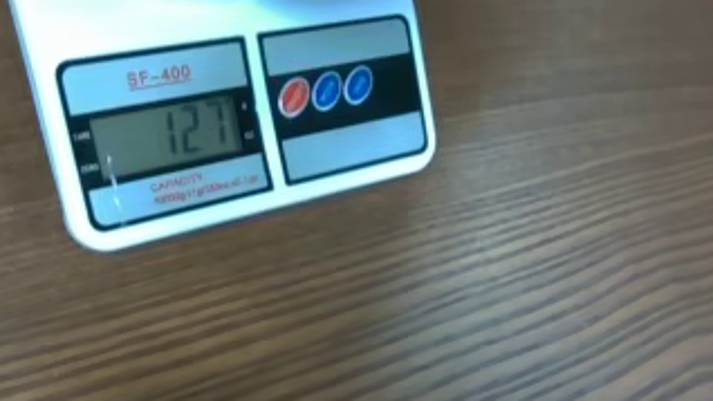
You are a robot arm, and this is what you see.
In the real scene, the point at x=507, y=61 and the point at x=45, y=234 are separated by 22.2 cm, point to point.
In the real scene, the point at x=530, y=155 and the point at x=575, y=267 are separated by 5.8 cm, point to point.
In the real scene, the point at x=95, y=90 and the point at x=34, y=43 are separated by 2.3 cm, point to point.
